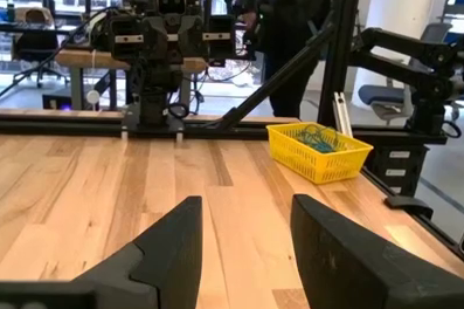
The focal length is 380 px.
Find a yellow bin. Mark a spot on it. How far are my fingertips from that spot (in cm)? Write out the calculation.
Where the fingertips would meet: pixel (251, 213), depth ≈ 11.0 cm
Yellow bin: pixel (326, 167), depth ≈ 58.3 cm
Ahead = object depth - fingertip depth = 58.3 - 11.0 = 47.3 cm
Right of the fingertips ≈ 15.9 cm
Down from the fingertips ≈ 1.3 cm
Straight-line distance = √(ahead² + right² + down²) = √(47.3² + 15.9² + 1.3²) = 49.9 cm
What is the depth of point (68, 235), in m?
0.423
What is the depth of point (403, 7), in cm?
354.9
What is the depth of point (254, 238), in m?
0.443
